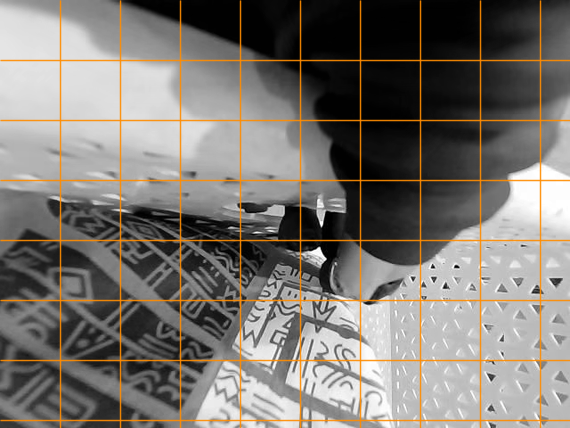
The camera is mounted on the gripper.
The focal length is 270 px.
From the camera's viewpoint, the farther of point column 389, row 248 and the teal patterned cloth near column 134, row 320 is the teal patterned cloth near column 134, row 320.
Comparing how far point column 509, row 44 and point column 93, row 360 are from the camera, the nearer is point column 509, row 44.
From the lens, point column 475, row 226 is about 0.10 m away.
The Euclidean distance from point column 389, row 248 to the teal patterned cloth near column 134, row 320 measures 0.11 m.
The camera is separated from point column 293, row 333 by 0.11 m.
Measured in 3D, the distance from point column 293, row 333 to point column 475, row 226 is 0.08 m.
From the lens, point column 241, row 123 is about 0.08 m away.
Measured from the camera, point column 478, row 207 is 0.08 m away.
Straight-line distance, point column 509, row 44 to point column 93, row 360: 0.16 m.
